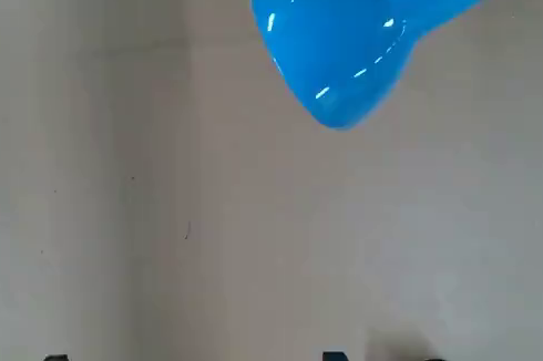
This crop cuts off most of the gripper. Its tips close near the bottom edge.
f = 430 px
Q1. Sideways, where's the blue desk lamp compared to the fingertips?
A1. 0.071m right

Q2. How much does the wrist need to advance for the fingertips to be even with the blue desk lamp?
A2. Around 0.091m

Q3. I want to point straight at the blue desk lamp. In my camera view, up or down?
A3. Up

